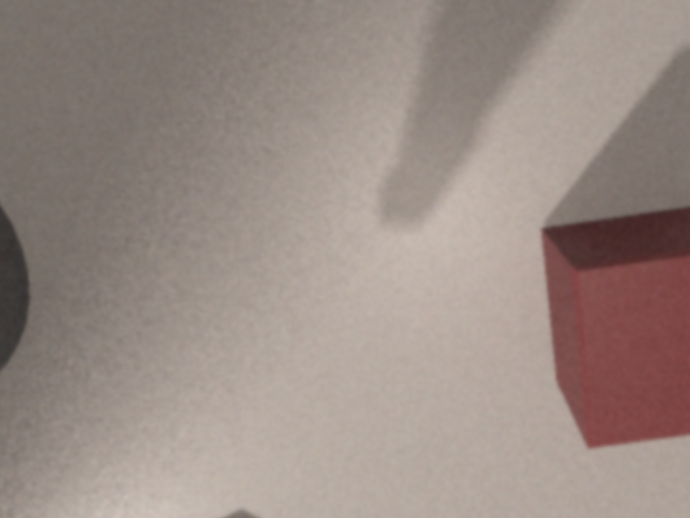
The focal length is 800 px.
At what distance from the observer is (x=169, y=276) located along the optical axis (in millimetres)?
155

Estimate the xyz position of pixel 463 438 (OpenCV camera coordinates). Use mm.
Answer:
(24, 36, 158)

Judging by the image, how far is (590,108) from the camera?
14.1 cm

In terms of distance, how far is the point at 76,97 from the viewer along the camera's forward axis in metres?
0.149

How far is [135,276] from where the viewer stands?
155 mm

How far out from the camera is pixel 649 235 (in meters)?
0.127

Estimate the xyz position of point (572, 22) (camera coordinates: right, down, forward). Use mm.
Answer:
(40, -41, 138)

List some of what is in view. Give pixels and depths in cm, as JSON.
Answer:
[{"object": "block", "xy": [664, 323], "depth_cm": 11.8}]

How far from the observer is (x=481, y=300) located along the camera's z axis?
15.1cm

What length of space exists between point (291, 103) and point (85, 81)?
3.6 cm

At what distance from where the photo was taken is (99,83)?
0.148 metres

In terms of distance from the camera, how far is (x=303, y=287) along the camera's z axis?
0.503 feet
